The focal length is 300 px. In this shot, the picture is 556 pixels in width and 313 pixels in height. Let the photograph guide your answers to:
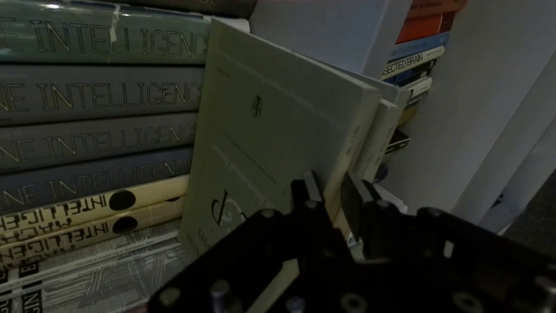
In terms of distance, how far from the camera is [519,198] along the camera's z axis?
1.036 m

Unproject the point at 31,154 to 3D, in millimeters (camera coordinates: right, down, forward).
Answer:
(-182, -1, 224)

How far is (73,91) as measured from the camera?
215 mm

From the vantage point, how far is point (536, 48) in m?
0.410

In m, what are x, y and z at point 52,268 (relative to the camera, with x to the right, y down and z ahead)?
(-0.204, 0.104, 0.275)

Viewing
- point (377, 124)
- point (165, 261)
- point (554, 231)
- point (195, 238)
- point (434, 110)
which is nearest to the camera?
point (377, 124)

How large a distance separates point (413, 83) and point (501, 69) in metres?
0.119

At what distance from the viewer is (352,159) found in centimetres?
15.9

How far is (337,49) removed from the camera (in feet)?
0.644

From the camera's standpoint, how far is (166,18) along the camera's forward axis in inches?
8.83

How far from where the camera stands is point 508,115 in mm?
442

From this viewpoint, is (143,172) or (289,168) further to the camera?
(143,172)

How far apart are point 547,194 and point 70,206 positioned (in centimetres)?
137.6

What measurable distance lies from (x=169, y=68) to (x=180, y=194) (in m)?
0.141

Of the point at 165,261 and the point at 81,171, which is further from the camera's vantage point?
the point at 165,261

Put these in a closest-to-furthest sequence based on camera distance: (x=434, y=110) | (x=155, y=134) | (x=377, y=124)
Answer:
(x=377, y=124)
(x=155, y=134)
(x=434, y=110)

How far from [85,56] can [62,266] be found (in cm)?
19.9

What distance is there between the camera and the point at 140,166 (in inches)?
11.04

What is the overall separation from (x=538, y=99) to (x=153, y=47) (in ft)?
2.705

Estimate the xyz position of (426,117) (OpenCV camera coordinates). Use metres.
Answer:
(0.275, -0.069, 0.533)

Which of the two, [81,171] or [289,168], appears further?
[81,171]

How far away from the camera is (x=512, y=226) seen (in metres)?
1.125

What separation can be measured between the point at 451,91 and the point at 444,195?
18.0cm
